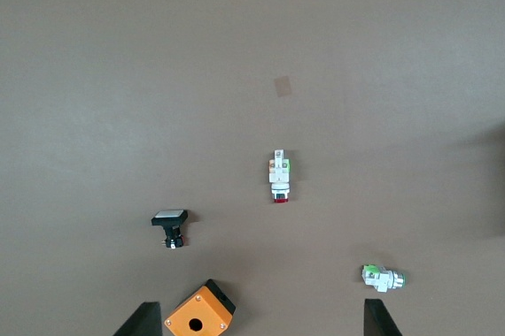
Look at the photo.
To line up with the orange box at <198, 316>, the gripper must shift left.
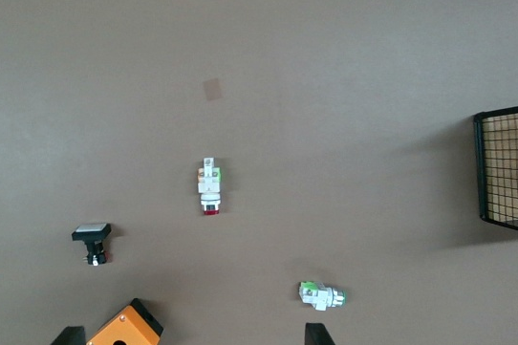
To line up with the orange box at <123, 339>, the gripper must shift left.
